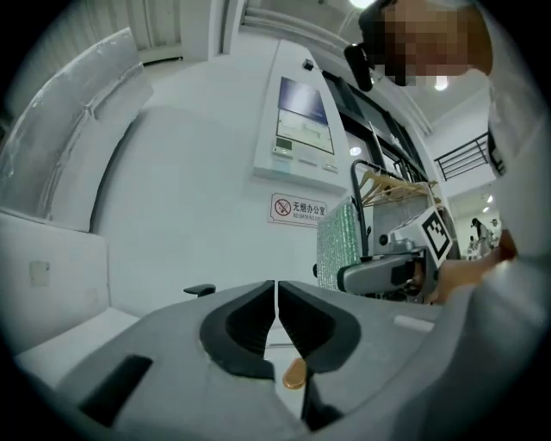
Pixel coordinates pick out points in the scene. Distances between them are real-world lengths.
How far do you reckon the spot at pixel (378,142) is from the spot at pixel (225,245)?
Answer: Estimated: 210.4 centimeters.
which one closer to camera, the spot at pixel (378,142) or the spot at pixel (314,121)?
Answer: The spot at pixel (314,121) is nearer.
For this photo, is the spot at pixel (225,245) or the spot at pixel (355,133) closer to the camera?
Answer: Pretty sure it's the spot at pixel (225,245).
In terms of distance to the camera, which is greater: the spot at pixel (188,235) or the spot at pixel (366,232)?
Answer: The spot at pixel (366,232) is farther.
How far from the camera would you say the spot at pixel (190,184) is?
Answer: Close to 40.2 centimeters.
